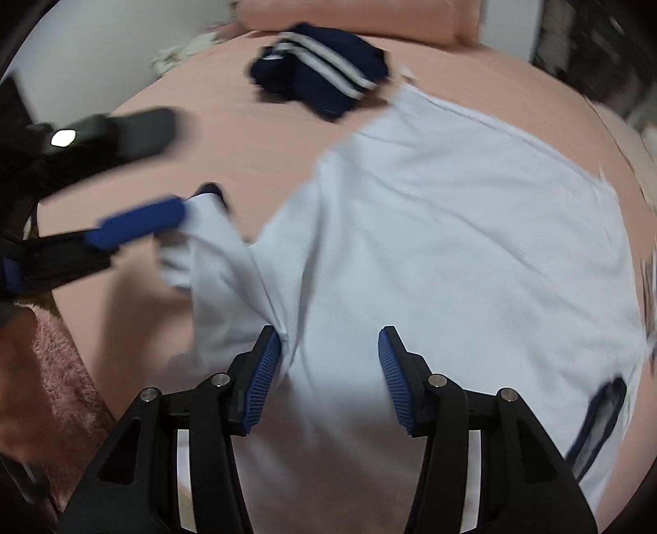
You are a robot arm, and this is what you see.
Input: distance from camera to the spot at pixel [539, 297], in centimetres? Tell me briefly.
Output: The spot at pixel [539, 297] sits 14.6 centimetres from the camera.
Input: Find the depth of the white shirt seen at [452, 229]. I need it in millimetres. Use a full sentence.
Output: From the viewpoint of this photo, the white shirt seen at [452, 229] is 178 millimetres away.
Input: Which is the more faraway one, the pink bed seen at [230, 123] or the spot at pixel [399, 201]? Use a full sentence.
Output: Between the pink bed seen at [230, 123] and the spot at pixel [399, 201], the more distant from the lens is the pink bed seen at [230, 123].
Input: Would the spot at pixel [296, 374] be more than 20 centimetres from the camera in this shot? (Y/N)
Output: N
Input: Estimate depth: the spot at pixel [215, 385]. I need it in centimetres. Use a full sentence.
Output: Measured from the camera, the spot at pixel [215, 385] is 7.4 centimetres away.
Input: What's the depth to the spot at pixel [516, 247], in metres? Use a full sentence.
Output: The distance between the lens and the spot at pixel [516, 247] is 0.166 metres.
